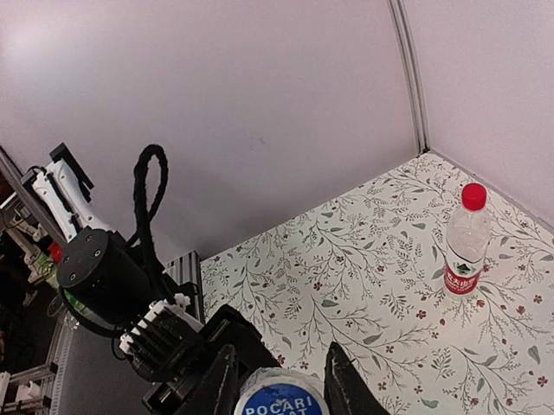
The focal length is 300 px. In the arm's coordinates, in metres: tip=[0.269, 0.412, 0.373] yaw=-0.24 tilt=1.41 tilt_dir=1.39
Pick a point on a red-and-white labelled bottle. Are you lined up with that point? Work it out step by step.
Red-and-white labelled bottle: pixel (467, 246)
Spot straight below the gripper: below the image
Error right in the image ~ 0.182 m
Error up in the image ~ 0.192 m
Image right, in the arm's axes = (cos(yaw), sin(yaw)) = (cos(-0.24), sin(-0.24)) = (0.971, -0.238)
Image up, in the arm's axes = (-sin(yaw), cos(yaw)) = (0.238, 0.971)
Move = error right * image right + error up * image up = 0.182 * (0.971, -0.238) + 0.192 * (0.238, 0.971) = (0.222, 0.143) m
Goal = tip + move = (0.269, 0.412) + (0.222, 0.143) = (0.491, 0.555) m
Length of the move = sqrt(0.222**2 + 0.143**2) = 0.264 m
Lined up (within 0.02 m)? 0.264 >= 0.02, so no
